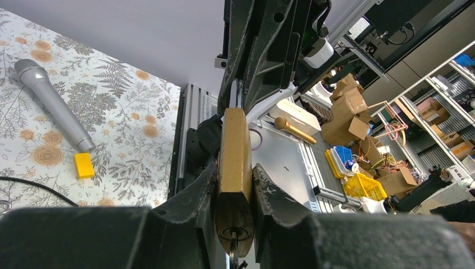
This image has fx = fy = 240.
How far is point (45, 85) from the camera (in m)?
0.49
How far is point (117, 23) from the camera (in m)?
0.67
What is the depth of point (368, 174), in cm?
315.6
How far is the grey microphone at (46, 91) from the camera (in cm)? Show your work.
Actual span ≈ 23.4 cm
Edge pixels: (20, 60), (93, 148)
Span in pixels = √((93 − 20)² + (148 − 60)²) = 114 px
Depth = focal length × actual span / span in pixels = 240 × 23.4 / 114 = 49.3 cm
